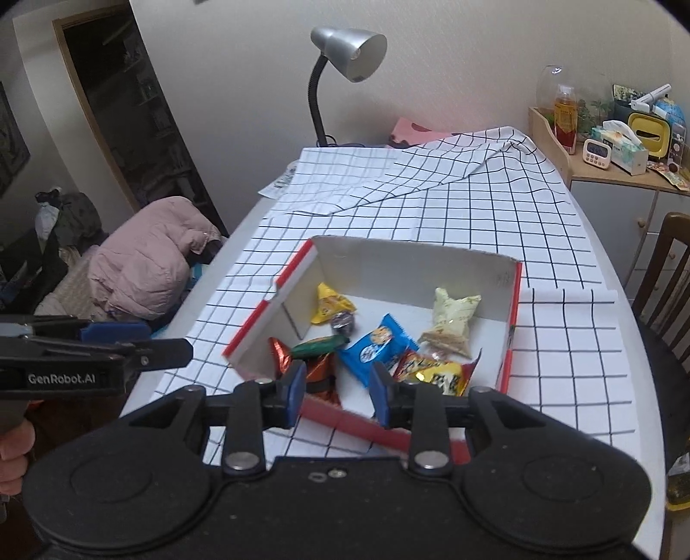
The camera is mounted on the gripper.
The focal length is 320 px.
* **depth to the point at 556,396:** 30 cm.
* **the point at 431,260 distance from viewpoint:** 38 cm.
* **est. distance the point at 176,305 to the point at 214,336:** 65 cm.
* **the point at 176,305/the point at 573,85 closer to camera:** The point at 573,85.
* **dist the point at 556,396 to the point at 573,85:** 83 cm.
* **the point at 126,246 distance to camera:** 96 cm.
